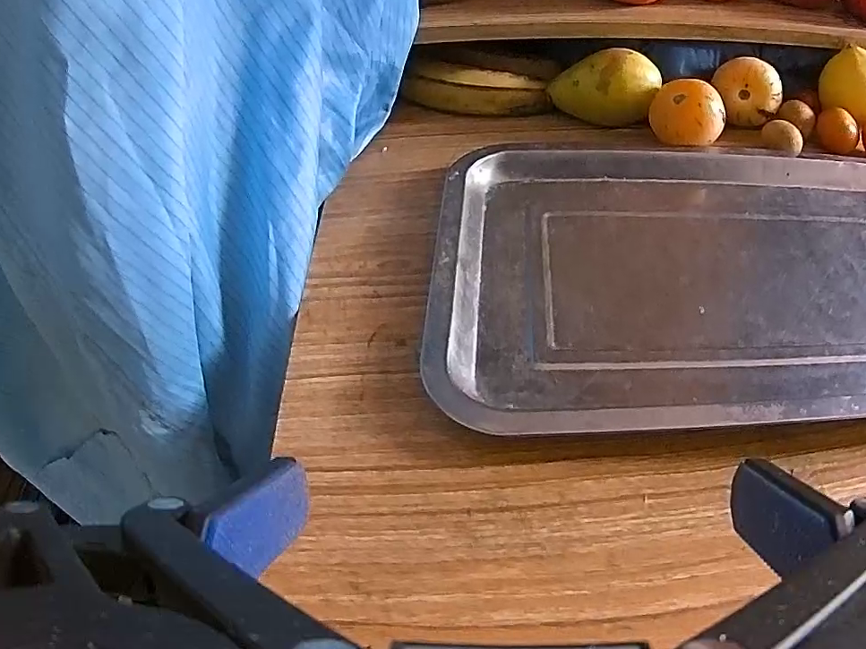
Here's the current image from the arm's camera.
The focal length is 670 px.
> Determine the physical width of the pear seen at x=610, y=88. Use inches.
roughly 2.4 in
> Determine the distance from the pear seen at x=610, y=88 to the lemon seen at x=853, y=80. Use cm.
roughly 18.7 cm
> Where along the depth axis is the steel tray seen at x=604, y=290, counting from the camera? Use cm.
roughly 36.2 cm
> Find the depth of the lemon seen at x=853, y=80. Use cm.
roughly 42.8 cm
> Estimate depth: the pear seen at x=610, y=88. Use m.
roughly 0.431 m
